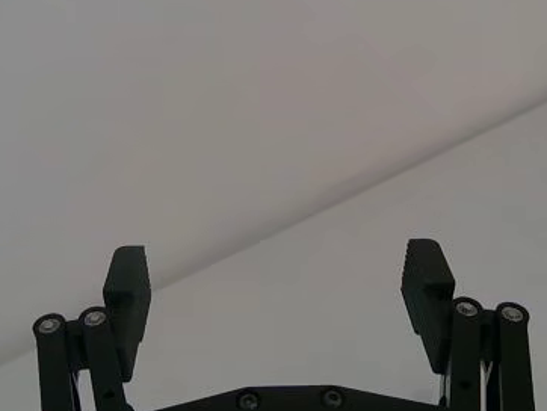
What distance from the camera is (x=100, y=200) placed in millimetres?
391

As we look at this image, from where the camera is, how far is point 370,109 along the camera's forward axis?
0.490 meters

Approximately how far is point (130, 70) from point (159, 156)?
0.063 meters

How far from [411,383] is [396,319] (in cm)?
5.1

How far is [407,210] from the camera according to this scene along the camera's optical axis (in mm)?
457

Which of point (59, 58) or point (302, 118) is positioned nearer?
point (59, 58)

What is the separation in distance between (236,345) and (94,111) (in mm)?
172

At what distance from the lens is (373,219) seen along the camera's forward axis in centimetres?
45.9

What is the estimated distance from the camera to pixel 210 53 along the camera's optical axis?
392mm

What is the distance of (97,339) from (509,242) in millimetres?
323

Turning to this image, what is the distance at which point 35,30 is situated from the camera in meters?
0.328

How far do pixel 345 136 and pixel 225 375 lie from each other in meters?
0.222

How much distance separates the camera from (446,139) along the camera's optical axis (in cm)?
54.3

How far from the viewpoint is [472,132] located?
554 millimetres

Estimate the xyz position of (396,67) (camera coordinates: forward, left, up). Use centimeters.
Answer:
(48.7, -10.1, 11.4)

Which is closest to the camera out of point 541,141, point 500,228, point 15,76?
point 15,76

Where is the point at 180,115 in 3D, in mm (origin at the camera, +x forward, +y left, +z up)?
(399, 63, 61)

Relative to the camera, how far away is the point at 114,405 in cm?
12.4

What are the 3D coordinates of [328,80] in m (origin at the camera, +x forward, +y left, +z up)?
(0.456, -0.042, 0.096)

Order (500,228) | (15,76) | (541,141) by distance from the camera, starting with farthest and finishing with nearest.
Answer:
1. (541,141)
2. (500,228)
3. (15,76)

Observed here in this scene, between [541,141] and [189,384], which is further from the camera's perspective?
[541,141]

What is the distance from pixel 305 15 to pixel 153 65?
4.70 inches
